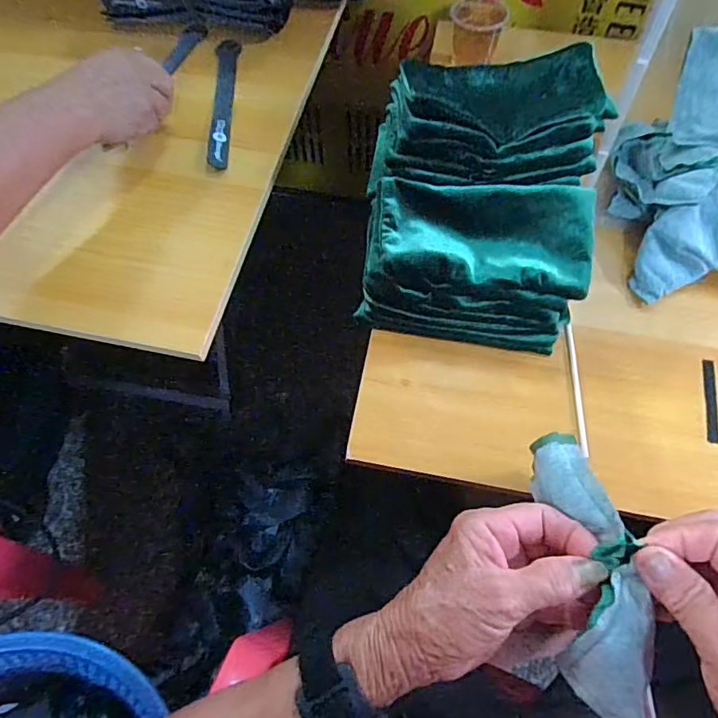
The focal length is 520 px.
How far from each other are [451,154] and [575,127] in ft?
0.32

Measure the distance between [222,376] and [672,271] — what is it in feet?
2.22

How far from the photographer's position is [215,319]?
427 mm

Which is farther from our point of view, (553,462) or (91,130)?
(91,130)

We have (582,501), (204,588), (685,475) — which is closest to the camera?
(582,501)

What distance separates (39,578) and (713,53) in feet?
3.51

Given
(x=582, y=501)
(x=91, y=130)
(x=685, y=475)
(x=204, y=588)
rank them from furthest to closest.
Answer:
(x=204, y=588) > (x=91, y=130) > (x=685, y=475) > (x=582, y=501)

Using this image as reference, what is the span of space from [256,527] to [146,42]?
67.9 centimetres

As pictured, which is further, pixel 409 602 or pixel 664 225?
pixel 664 225

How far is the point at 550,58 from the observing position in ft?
1.50

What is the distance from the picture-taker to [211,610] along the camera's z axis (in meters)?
0.78

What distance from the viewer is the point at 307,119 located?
1010 millimetres

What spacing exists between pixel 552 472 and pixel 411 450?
4.61 inches

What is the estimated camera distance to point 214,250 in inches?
18.10

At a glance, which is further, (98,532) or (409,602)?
(98,532)

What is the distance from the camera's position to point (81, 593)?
813 millimetres

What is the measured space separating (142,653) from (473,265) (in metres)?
0.75

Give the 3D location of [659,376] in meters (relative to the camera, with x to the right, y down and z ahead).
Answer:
(0.255, 0.015, 0.440)

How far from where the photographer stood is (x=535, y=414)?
0.42 meters

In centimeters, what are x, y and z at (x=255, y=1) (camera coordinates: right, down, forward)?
(-11.2, -38.7, 56.3)

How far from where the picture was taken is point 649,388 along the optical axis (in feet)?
1.43

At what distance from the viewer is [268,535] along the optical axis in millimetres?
796

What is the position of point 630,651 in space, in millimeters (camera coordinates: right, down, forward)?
(143, 154, 274)
